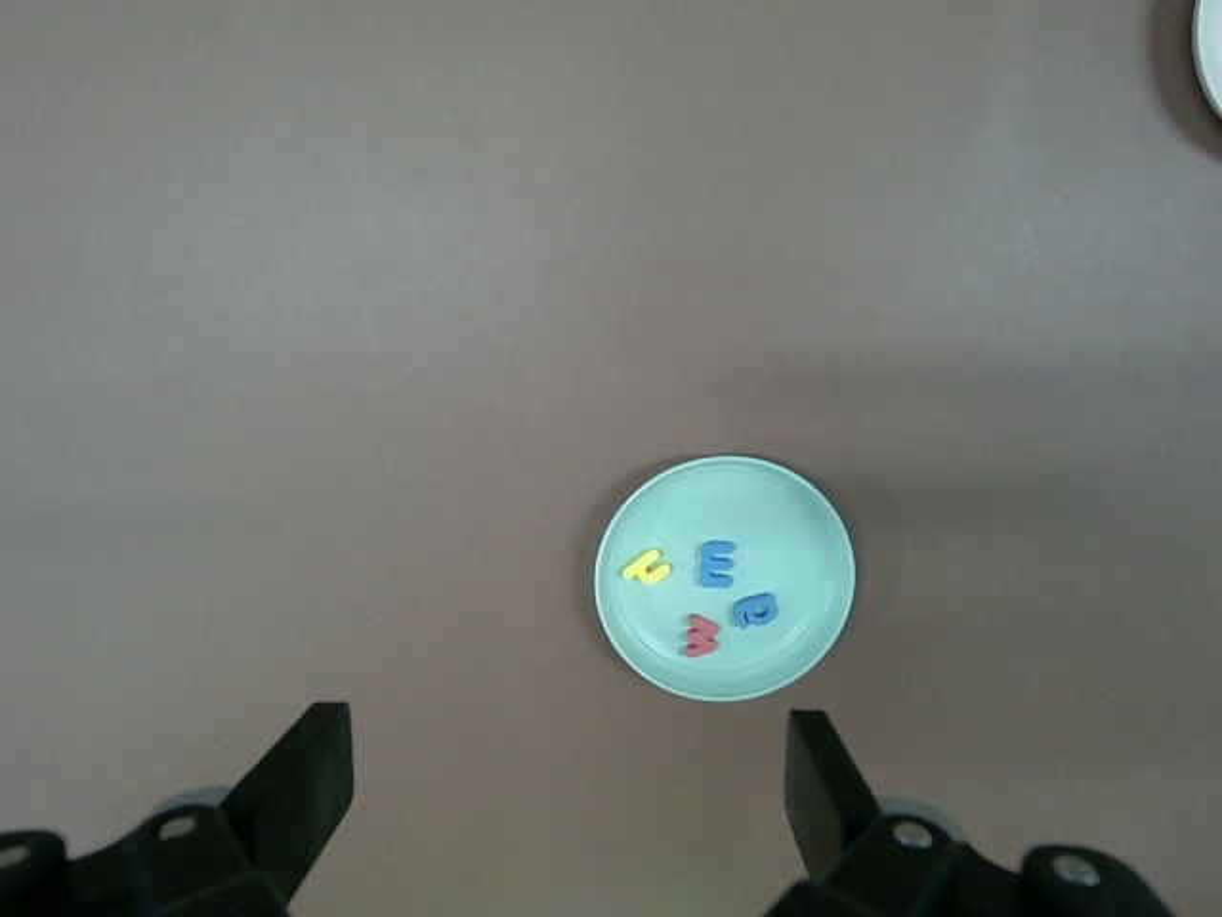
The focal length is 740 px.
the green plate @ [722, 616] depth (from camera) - 60 centimeters
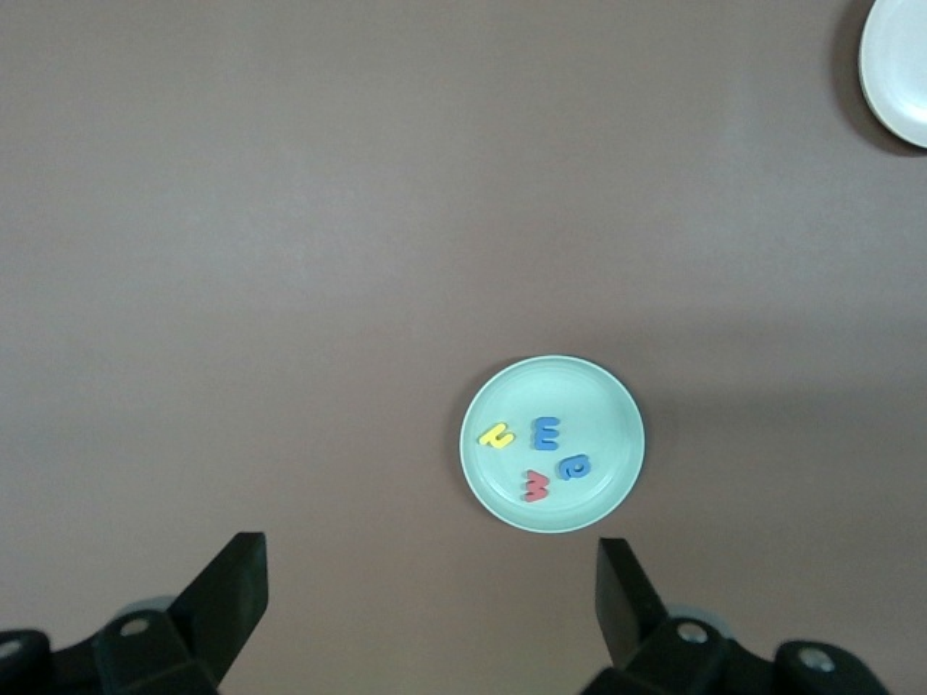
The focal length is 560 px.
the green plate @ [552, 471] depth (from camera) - 63 centimeters
